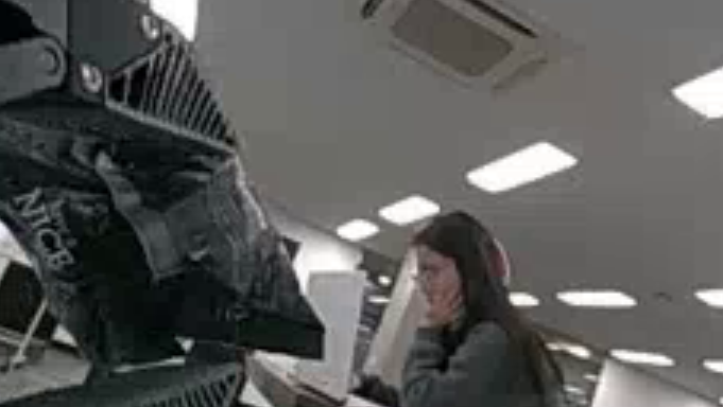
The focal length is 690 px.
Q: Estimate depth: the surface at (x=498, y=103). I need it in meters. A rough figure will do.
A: 3.9 meters
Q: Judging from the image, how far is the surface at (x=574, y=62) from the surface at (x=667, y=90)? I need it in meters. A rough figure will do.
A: 0.4 meters
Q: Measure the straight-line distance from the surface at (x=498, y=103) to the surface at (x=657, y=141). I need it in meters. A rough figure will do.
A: 0.9 meters
